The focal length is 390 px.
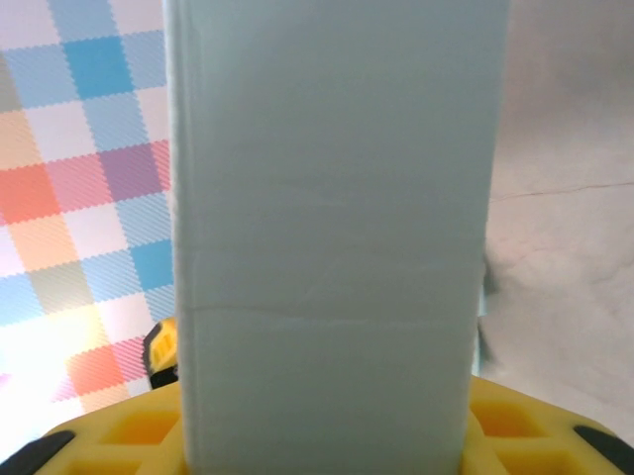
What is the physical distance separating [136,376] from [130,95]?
525 mm

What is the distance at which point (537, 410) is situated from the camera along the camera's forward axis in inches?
2.60

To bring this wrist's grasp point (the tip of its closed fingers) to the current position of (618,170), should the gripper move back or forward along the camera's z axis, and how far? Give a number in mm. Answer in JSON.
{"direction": "forward", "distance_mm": 53}

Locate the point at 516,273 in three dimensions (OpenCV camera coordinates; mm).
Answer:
(114, 19, 215)

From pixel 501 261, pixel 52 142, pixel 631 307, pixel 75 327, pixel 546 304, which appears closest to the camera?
pixel 631 307

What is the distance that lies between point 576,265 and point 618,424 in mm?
74

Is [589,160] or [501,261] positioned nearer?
[589,160]

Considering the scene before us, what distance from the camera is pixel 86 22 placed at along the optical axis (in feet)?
2.02

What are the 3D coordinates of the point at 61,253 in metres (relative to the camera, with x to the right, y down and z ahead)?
(-0.440, 0.026, 0.678)

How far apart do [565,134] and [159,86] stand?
25.82 inches

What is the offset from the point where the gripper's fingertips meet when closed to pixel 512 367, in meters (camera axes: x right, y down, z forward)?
(0.123, 0.045, 0.146)

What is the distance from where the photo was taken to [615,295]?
0.524 ft

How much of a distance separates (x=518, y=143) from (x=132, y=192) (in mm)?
651

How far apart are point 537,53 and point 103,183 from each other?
0.68 m

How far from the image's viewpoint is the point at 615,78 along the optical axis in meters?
0.14

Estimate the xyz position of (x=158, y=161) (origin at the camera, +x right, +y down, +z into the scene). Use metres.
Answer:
(-0.272, -0.137, 0.687)

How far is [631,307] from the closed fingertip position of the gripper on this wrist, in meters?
0.14

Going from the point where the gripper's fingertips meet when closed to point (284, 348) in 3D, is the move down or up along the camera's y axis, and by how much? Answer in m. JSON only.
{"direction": "up", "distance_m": 0.020}

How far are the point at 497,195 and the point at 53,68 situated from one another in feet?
2.30

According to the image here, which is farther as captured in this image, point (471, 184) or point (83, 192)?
point (83, 192)

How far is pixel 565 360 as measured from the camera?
0.20 metres

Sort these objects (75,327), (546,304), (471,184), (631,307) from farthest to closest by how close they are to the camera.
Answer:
(75,327), (546,304), (631,307), (471,184)

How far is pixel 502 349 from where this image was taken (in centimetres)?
24.5

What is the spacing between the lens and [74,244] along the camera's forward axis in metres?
0.68

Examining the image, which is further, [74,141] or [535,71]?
[74,141]

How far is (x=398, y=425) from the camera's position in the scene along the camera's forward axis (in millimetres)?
56

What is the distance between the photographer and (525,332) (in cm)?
22.0
